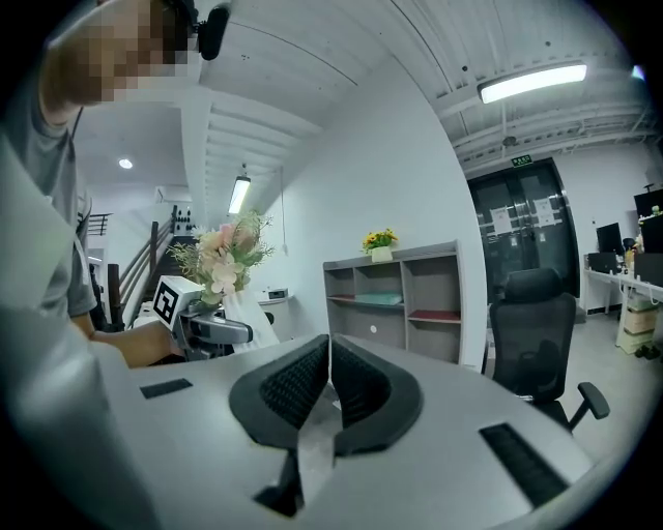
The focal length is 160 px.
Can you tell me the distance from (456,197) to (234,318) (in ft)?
2.650

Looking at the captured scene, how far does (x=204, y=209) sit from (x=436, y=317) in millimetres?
3356

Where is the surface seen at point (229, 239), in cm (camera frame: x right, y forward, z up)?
(-13.1, 17.9, 2.8)

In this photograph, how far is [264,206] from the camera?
234.5 centimetres

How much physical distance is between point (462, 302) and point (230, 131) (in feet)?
7.004

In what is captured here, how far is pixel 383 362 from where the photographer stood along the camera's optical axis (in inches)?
2.55

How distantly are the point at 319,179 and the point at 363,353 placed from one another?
139.4 centimetres

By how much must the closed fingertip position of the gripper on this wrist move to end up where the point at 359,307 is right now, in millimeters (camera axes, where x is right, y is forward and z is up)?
(181, 852, -237)

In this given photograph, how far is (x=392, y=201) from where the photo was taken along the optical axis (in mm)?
760

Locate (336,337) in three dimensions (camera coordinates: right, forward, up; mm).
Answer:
(3, 95, -49)

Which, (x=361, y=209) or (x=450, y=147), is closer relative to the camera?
(x=450, y=147)

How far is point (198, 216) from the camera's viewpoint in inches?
91.23

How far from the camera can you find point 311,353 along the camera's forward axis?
8.0 centimetres

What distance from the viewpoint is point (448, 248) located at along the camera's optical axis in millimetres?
538

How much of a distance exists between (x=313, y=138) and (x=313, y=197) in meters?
0.633

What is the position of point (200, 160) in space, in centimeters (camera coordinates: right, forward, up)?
(-146.9, 126.5, 112.8)

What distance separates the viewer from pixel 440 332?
586mm

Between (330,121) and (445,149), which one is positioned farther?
(330,121)

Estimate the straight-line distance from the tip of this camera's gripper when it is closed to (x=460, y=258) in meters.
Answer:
0.586

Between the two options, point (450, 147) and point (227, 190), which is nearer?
point (450, 147)

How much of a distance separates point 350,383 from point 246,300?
179 mm

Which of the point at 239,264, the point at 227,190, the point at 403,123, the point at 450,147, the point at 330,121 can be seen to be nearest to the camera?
the point at 239,264

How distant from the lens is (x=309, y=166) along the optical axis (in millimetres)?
1356

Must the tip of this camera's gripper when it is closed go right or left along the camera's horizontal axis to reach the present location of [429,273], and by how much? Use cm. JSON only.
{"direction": "right", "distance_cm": 43.7}

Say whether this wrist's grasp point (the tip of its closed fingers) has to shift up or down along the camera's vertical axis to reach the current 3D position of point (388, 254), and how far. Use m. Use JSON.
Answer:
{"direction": "up", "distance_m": 0.090}

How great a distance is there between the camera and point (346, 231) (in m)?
1.028

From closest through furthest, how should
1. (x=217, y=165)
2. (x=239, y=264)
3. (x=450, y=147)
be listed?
(x=239, y=264) → (x=450, y=147) → (x=217, y=165)
